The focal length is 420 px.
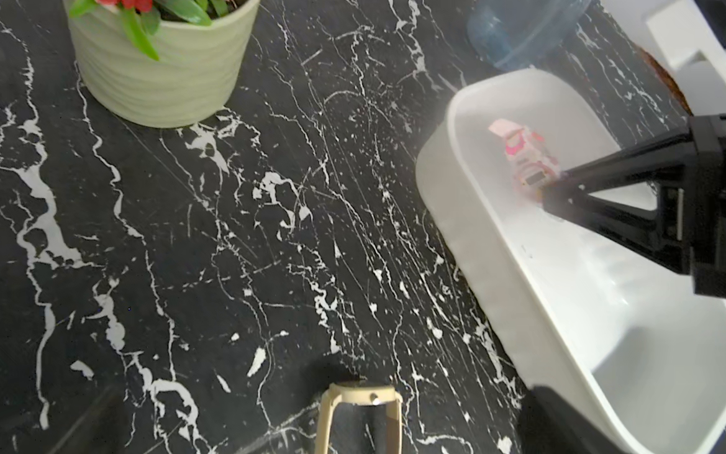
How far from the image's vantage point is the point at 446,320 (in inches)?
11.74

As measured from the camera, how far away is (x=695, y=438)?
0.282 meters

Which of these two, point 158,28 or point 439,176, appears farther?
point 439,176

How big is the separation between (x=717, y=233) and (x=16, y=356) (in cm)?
33.9

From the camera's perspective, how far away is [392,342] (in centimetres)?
27.6

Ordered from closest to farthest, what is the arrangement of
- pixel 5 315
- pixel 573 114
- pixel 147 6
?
1. pixel 147 6
2. pixel 5 315
3. pixel 573 114

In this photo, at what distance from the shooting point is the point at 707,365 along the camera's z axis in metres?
0.322

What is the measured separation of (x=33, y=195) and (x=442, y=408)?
0.866 feet

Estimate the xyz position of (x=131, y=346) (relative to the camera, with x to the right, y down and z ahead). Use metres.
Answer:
(-0.119, 0.056, 0.211)

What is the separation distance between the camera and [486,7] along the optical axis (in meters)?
0.394

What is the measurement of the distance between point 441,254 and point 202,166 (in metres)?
0.178

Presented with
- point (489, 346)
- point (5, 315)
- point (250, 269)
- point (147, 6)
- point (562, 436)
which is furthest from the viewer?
point (489, 346)

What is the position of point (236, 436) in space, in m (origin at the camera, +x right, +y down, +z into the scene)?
(-0.065, 0.098, 0.221)

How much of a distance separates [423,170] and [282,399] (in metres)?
0.170

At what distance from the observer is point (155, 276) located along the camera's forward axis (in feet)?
0.741

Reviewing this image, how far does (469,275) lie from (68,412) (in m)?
0.245

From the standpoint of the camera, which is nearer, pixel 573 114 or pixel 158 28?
pixel 158 28

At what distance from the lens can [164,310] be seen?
0.223 meters

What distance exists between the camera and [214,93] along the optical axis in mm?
239

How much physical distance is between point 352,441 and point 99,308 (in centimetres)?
15.2

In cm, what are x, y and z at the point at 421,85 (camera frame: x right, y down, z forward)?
(5.2, -12.1, 37.2)

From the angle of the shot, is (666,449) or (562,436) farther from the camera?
(666,449)

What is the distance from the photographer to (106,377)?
0.666 feet
